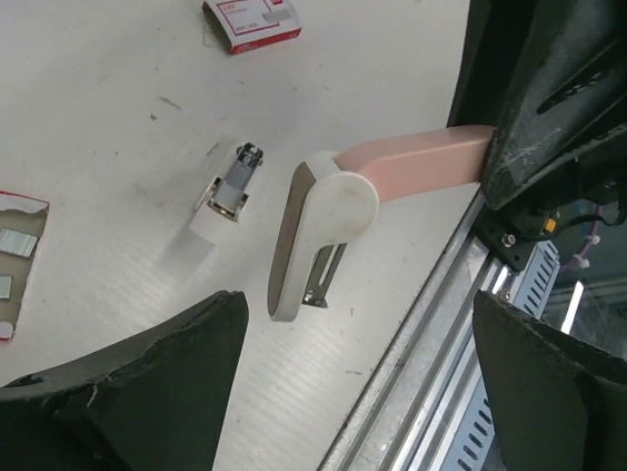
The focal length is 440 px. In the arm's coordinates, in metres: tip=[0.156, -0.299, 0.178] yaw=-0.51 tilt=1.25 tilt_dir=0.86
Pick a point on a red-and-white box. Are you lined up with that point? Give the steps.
Red-and-white box: at (258, 18)
Going straight down, the gripper lands at: (232, 341)
Gap right in the image ≈ -0.011 m (measured in the arm's xy plane; from this camera angle, the point appears right of the landing spot)
Gap up in the image ≈ 0.238 m
Image right, in the arm's axes = (cos(yaw), sin(yaw)) = (cos(-0.51), sin(-0.51)) = (0.873, -0.488)
Image up, in the arm's axes = (-sin(yaw), cos(yaw)) = (0.488, 0.873)
Move = gap right × image right + gap up × image up = -0.011 × (0.873, -0.488) + 0.238 × (0.488, 0.873) = (0.107, 0.213) m
Goal = tip + move = (0.156, -0.299) + (0.107, 0.213) = (0.263, -0.086) m
Distance to move = √(0.107² + 0.213²) = 0.238 m
Lined up (within 0.02 m)? 0.238 ≥ 0.02, so no
